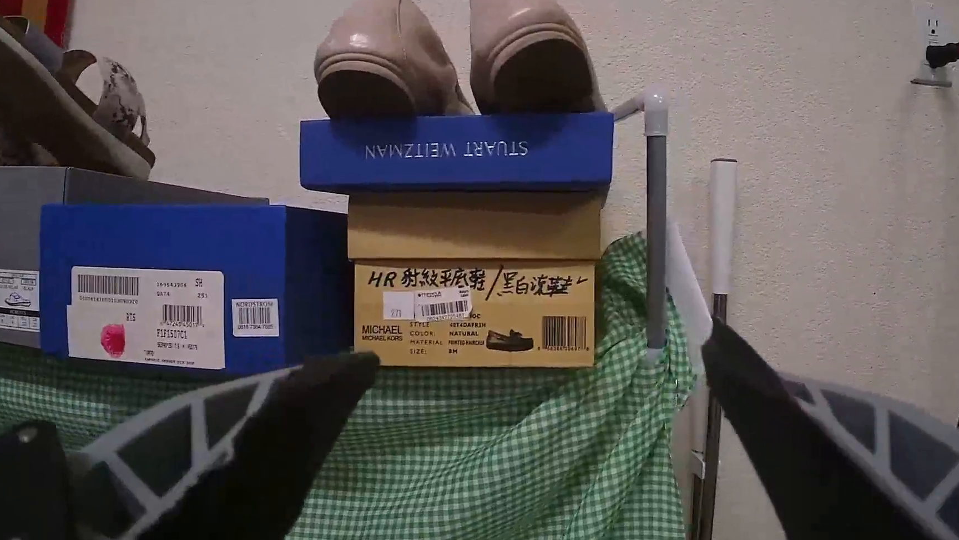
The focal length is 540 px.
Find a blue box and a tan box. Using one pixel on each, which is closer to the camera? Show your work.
Blue box: at (428, 150), depth ≈ 27.6 cm
Tan box: at (433, 304), depth ≈ 30.8 cm
Depths: 27.6 < 30.8
Answer: blue box
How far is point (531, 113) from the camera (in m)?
0.27
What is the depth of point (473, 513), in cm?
31.6
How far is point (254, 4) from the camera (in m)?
0.62
